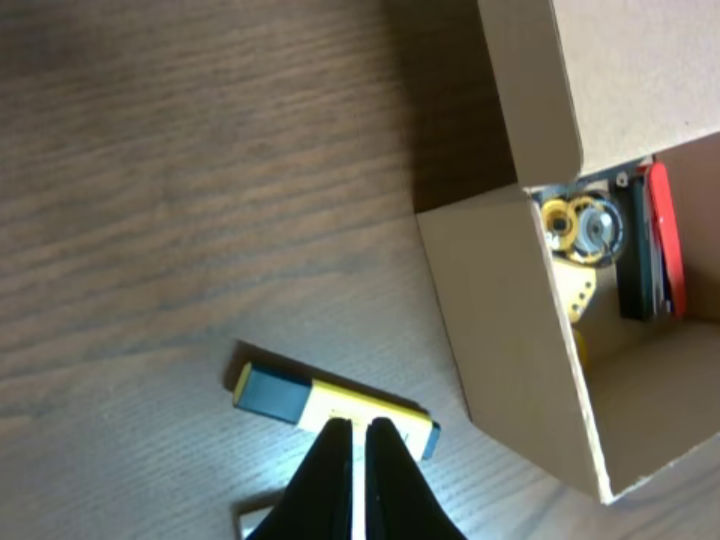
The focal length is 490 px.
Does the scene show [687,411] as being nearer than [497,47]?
No

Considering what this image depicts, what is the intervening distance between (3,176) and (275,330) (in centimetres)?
14.0

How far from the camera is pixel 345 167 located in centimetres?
26.3

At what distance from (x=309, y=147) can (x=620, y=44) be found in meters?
0.147

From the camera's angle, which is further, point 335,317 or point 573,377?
point 335,317

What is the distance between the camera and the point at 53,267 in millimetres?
218

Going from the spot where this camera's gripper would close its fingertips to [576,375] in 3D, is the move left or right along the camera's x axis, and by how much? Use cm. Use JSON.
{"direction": "right", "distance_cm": 8.7}

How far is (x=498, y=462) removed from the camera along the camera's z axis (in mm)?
304

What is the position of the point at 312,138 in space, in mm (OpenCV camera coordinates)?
(-25, -69, 256)

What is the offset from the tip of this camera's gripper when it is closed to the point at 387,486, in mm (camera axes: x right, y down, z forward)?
(5, -4, -29)

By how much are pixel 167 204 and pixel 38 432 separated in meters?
0.119

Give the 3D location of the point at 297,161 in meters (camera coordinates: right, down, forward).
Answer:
(-0.032, -0.057, 0.254)

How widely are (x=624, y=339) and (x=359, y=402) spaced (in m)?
0.198

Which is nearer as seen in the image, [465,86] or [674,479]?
[465,86]

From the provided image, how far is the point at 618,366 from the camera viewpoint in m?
0.314

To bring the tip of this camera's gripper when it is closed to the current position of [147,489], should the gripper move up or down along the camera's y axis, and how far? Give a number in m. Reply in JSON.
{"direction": "down", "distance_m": 0.073}

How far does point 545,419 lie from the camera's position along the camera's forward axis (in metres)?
0.219

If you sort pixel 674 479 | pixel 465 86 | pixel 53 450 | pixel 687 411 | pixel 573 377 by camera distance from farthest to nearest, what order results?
pixel 674 479 > pixel 465 86 > pixel 687 411 > pixel 53 450 > pixel 573 377

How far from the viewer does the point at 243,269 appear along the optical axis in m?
0.247

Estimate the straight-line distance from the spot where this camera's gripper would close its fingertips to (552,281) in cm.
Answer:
12.5

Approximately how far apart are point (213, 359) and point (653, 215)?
11.42 inches

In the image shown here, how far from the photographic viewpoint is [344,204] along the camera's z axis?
26.4 cm

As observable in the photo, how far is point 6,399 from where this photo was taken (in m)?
0.213

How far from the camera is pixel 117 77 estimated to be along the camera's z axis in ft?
0.734

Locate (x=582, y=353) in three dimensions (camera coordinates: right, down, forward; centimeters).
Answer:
(14.6, 5.4, 31.8)

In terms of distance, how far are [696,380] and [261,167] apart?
0.268 metres

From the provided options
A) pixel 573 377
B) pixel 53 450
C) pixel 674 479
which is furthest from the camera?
pixel 674 479
